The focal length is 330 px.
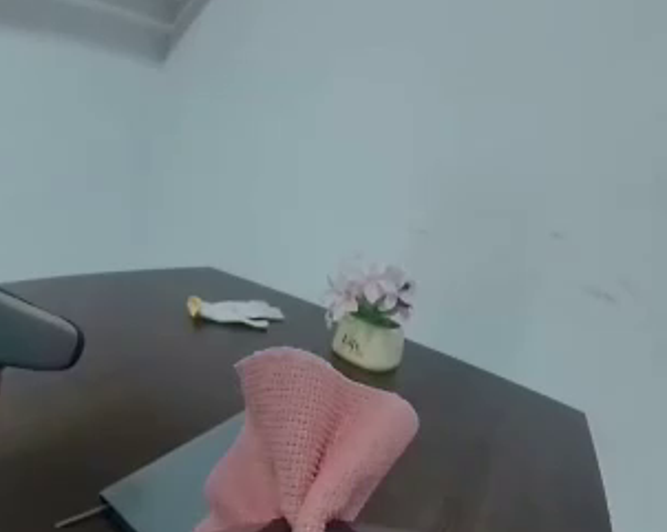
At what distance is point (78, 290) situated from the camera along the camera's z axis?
2.277 ft

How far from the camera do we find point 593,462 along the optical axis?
16.06 inches

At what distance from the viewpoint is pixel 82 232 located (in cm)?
127.3

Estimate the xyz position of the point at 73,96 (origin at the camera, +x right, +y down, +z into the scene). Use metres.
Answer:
(-1.030, -0.772, 1.162)

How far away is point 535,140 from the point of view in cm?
70.8

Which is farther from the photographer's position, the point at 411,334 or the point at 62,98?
the point at 62,98

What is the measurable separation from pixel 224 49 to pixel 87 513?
150.8 cm

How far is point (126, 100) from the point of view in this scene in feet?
4.472

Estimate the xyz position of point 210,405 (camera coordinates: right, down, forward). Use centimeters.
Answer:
(-14.9, 16.4, 36.4)

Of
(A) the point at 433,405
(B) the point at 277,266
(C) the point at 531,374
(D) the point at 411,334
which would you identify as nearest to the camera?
(A) the point at 433,405

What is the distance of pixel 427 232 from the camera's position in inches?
32.60

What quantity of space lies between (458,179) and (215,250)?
2.812 feet

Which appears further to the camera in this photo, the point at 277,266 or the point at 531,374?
the point at 277,266

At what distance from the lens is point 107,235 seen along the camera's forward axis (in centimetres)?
136.7

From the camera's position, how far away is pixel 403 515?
24.9 centimetres

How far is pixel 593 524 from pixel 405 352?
1.630 ft

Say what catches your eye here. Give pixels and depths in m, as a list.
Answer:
- cloth [316, 422]: 0.110 m

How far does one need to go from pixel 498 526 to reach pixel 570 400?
517 millimetres
